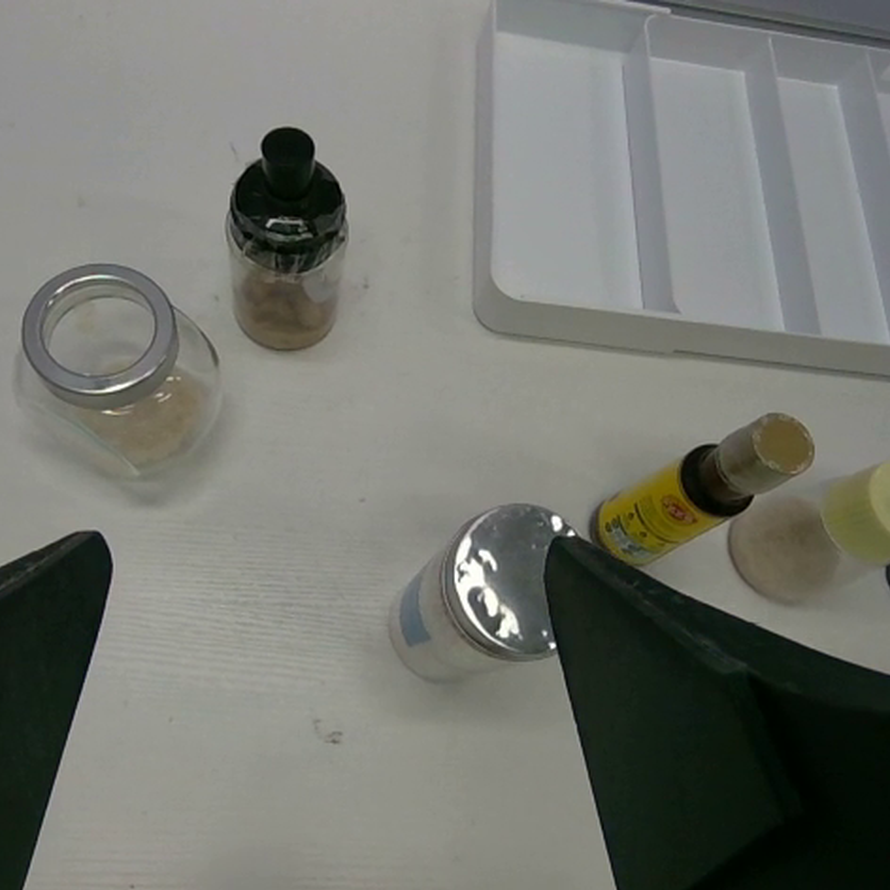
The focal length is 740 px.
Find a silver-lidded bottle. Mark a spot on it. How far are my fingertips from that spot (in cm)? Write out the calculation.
Where the fingertips would meet: pixel (326, 549), depth ≈ 14.9 cm
Silver-lidded bottle: pixel (472, 613), depth ≈ 26.4 cm
Forward = object depth − fingertip depth = 26.4 − 14.9 = 11.5 cm
Right of the fingertips ≈ 4.8 cm
Down from the fingertips ≈ 3.6 cm
Straight-line distance = √(forward² + right² + down²) = √(11.5² + 4.8² + 3.6²) = 13.0 cm
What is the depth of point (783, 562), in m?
0.407
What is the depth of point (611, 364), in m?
0.475
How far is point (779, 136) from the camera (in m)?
0.543
